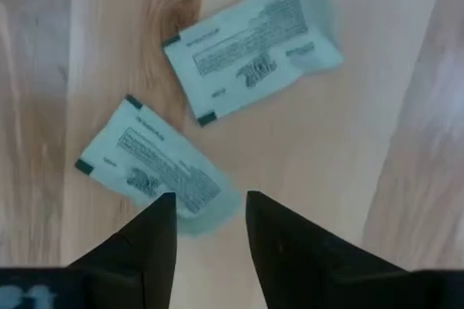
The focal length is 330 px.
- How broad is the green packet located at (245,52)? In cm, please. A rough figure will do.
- 3 centimetres
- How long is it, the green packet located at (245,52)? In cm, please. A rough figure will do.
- 6 centimetres
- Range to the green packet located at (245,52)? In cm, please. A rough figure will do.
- 11 centimetres
